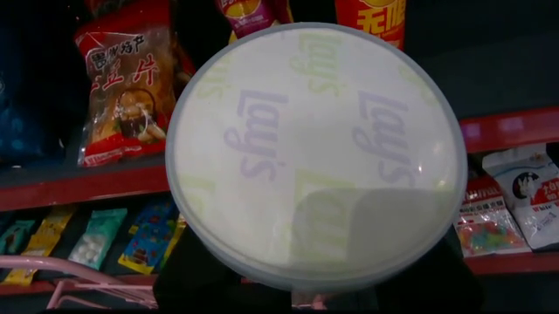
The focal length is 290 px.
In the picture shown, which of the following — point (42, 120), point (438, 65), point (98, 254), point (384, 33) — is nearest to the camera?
point (384, 33)

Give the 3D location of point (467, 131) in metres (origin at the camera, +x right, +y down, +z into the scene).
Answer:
(0.205, -0.033, 0.310)

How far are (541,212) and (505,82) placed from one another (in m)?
0.43

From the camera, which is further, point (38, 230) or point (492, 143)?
point (38, 230)

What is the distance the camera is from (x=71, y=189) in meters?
0.44

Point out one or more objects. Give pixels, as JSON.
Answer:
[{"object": "pink cart rail", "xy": [96, 275]}]

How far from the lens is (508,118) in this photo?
29.5 centimetres

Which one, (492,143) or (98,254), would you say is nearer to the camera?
(492,143)

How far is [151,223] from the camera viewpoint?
0.82m

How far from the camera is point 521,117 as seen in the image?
0.958 feet

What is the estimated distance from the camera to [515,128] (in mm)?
295

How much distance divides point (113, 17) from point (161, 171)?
286 millimetres

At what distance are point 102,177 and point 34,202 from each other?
0.16 metres

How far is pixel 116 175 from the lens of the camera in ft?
1.34

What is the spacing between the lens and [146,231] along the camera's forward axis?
2.665 ft

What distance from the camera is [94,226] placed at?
2.841 feet

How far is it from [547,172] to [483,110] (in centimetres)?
48.5

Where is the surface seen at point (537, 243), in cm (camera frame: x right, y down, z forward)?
(52.2, 16.8, 57.5)
